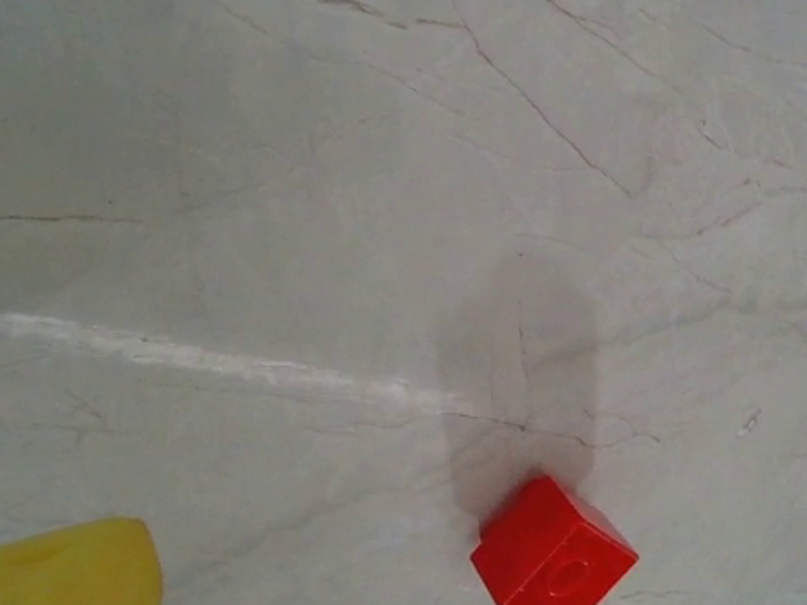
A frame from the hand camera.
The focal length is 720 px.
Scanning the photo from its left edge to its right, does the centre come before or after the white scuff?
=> after
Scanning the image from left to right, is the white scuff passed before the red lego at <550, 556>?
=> yes
